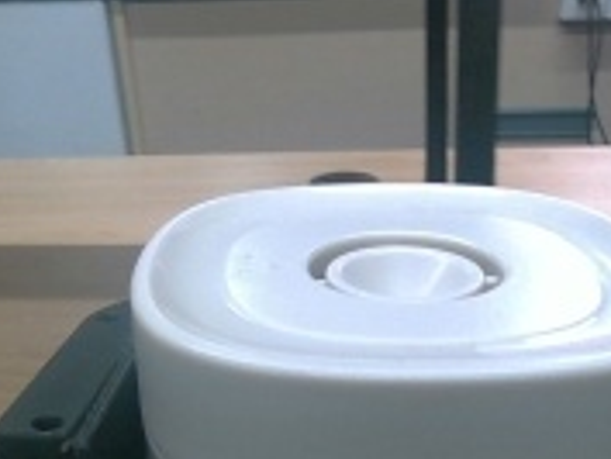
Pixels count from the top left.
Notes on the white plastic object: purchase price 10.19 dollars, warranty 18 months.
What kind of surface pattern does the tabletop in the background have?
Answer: It has a light brown, wood-like grain.
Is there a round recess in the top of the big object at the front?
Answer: Yes, there is.
Compare the spot at (598, 188) with the spot at (12, 353): which one is closer to the camera?
Answer: The spot at (12, 353).
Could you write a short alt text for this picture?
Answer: A rounded white plastic object with a circular recess on top, in front of a wooden table.
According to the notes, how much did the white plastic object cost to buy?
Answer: It cost 10.19 dollars.
